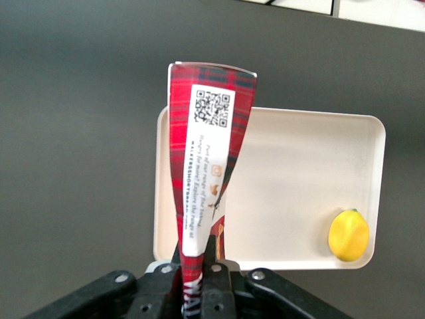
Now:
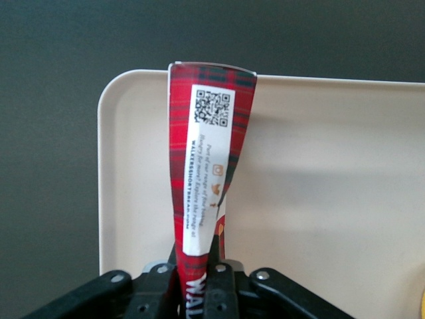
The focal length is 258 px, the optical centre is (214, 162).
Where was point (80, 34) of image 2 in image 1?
[149, 82]
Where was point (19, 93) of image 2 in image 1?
[117, 111]
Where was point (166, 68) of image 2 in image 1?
hidden
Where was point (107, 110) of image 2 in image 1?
[163, 122]
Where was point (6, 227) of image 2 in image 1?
[107, 182]
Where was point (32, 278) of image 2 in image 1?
[119, 210]
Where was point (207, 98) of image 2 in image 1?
moved
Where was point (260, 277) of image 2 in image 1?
on the gripper
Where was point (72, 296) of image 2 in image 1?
on the gripper
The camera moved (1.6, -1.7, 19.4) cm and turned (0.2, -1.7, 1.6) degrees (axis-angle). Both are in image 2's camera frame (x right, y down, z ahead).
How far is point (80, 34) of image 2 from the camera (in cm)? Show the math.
Match in image 1: (149, 82)
Lens distortion: small
Without the rotation = (149, 82) rotated by (-0.2, 1.7, -1.6) degrees = (155, 85)
Parallax in x = 155 - 80 = 75 px
Pixels from centre = 155 - 214 = -59 px
Depth = (focal length * move right - pixels from centre * move ahead) / parallax = (258 * 1.6 - (-59) * 19.4) / 75 = (412.8 - (-1144.6)) / 75 = 1557.4 / 75 = 20.8 cm
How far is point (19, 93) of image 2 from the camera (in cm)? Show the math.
Match in image 1: (117, 111)
Lens distortion: small
Without the rotation = (117, 111) rotated by (-0.2, 1.7, -1.6) degrees = (124, 115)
Parallax in x = 124 - 19 = 105 px
Pixels from centre = 124 - 214 = -90 px
Depth = (focal length * move right - pixels from centre * move ahead) / parallax = (258 * 1.6 - (-90) * 19.4) / 105 = (412.8 - (-1746)) / 105 = 2158.8 / 105 = 20.6 cm
